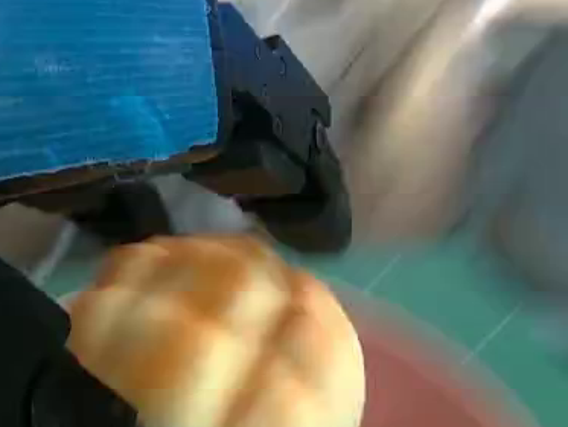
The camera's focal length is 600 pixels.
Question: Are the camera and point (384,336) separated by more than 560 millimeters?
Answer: No.

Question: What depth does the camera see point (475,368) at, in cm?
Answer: Roughly 36.0 centimeters.

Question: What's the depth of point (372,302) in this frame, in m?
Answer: Roughly 0.405 meters.

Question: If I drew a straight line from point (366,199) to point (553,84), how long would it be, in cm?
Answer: Roughly 90.2 centimeters.

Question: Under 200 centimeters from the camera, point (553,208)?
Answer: Yes.

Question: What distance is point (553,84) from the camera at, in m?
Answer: Roughly 0.910 meters.

